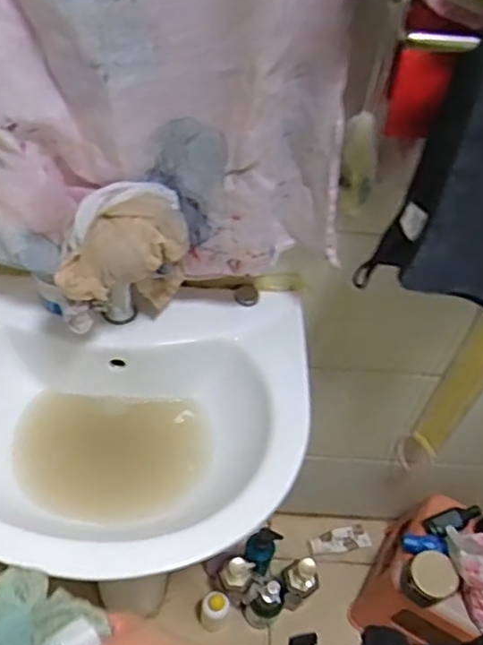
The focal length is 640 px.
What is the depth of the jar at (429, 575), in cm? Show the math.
Edges: (399, 580), (459, 580)
Physical size: about 11.5 cm
Apparent size = 459 - 399 = 60 px
Distance = focal length * physical size / apparent size = 640 * 11.5 / 60 = 122.7 cm
